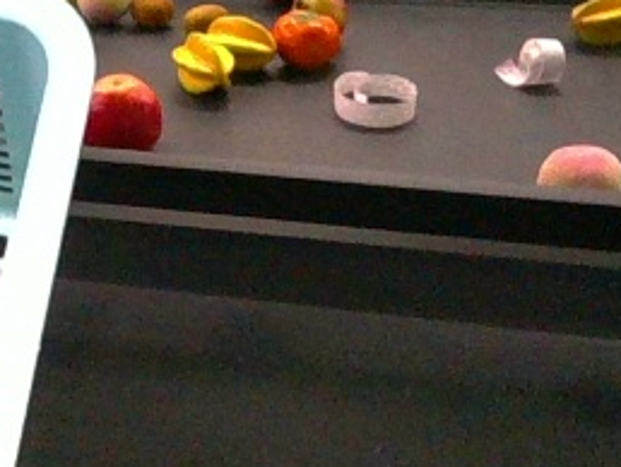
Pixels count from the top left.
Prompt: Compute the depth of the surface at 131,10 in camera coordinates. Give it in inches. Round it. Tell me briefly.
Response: The distance between the lens and the surface at 131,10 is 54 in.

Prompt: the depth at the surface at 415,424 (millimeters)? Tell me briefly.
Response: The distance between the lens and the surface at 415,424 is 723 mm.

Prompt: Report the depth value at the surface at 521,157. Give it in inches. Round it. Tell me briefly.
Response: The surface at 521,157 is at a depth of 43 in.

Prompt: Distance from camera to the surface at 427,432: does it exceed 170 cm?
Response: no

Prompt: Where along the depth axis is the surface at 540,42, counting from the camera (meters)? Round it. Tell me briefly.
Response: The camera sees the surface at 540,42 at a depth of 1.23 m.

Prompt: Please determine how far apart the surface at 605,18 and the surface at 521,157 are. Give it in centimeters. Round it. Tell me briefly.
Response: The surface at 521,157 lies at a distance from the surface at 605,18 of about 35 cm.

